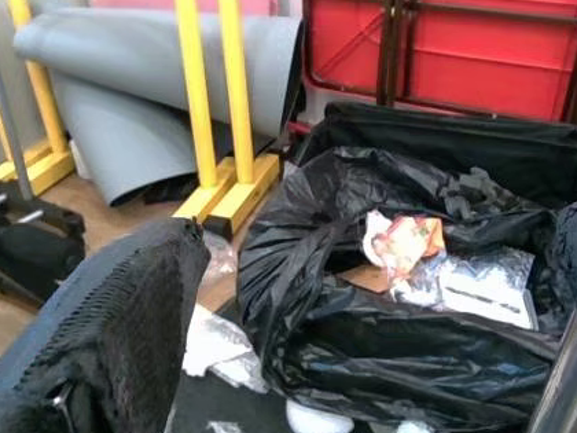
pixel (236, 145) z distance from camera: 119.5cm.
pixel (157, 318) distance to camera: 8.3cm.
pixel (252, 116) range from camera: 119.1cm.
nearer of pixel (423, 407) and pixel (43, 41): Pixel (423, 407).
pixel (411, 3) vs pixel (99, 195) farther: Pixel (99, 195).
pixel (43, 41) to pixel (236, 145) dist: 44.9cm.
